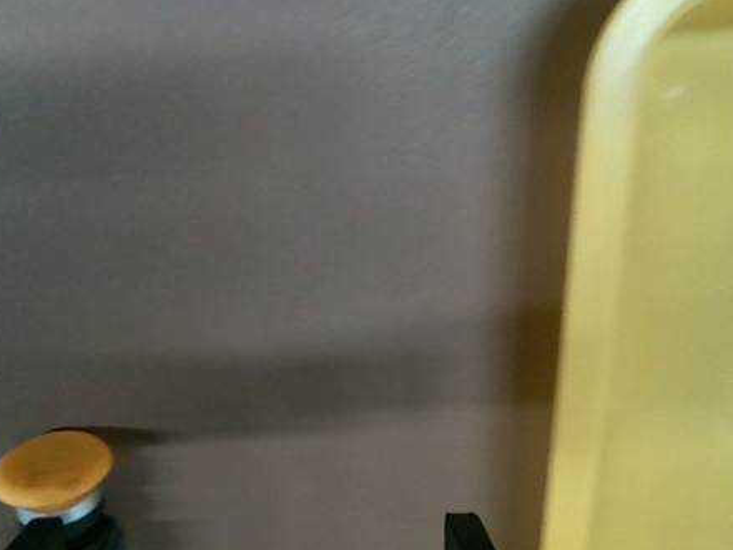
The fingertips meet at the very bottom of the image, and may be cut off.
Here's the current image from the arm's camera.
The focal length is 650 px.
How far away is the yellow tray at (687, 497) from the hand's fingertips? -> 17.9 centimeters.
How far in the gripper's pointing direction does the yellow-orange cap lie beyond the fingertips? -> 4.9 centimeters.
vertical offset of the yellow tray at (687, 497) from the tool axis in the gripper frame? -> 2.8 centimeters down.
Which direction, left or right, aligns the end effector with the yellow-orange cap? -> Left.
